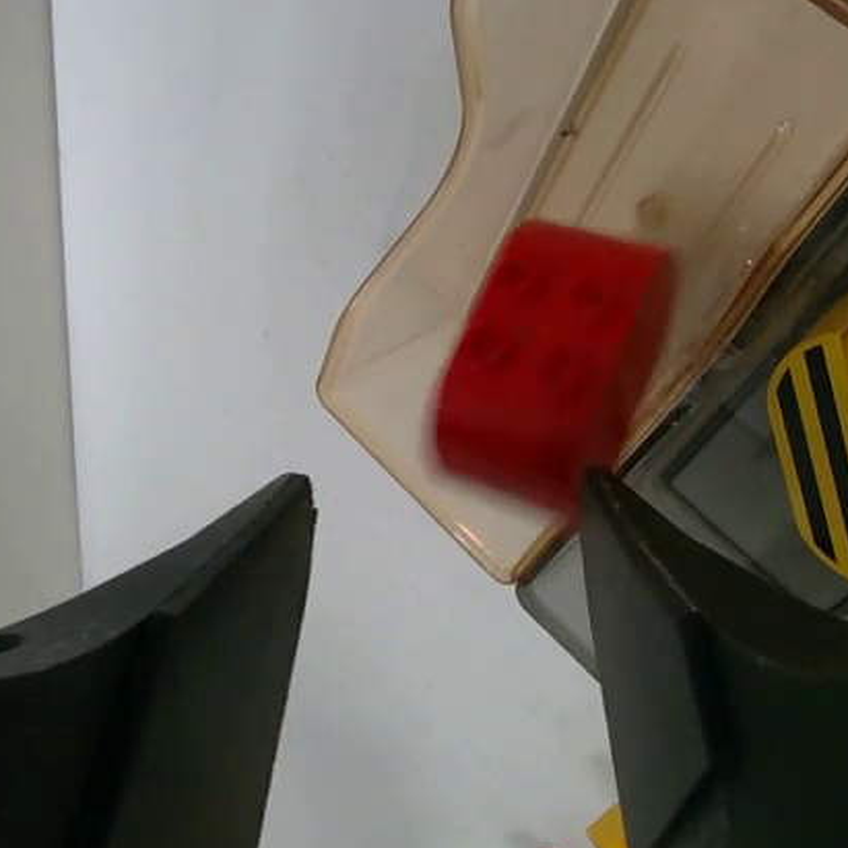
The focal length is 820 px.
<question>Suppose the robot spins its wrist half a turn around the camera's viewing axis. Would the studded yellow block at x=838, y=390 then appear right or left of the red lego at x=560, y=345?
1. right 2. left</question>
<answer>2. left</answer>
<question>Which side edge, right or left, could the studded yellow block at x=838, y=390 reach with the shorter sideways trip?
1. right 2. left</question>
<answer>1. right</answer>
